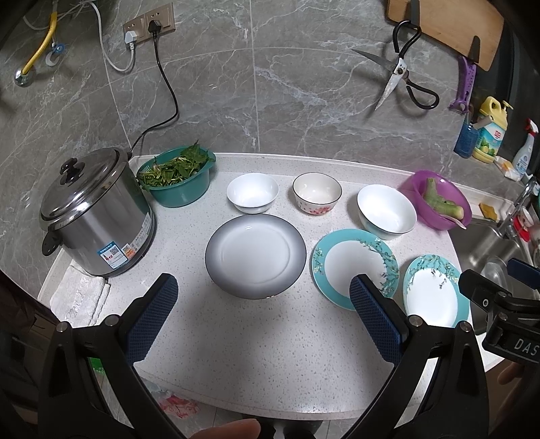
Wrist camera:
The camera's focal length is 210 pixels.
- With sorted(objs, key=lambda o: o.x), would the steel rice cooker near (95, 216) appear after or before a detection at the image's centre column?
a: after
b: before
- b: before
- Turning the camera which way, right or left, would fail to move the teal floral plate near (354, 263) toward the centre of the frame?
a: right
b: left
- b: left
